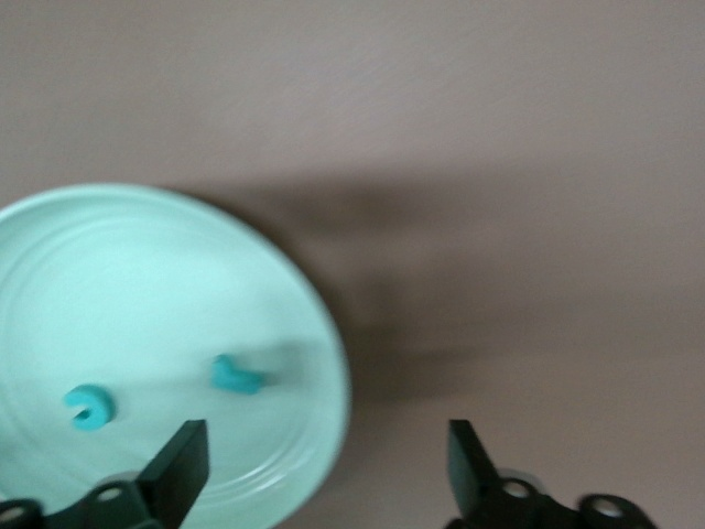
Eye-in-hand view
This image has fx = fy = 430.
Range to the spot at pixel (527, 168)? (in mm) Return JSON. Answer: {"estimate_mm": 200}
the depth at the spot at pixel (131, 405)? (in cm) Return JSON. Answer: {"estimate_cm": 22.4}
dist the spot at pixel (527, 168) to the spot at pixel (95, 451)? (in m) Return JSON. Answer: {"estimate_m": 0.268}
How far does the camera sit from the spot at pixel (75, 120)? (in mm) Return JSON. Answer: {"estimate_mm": 190}
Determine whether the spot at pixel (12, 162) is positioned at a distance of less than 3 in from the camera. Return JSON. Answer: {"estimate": false}
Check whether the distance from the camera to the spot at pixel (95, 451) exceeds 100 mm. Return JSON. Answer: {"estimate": true}
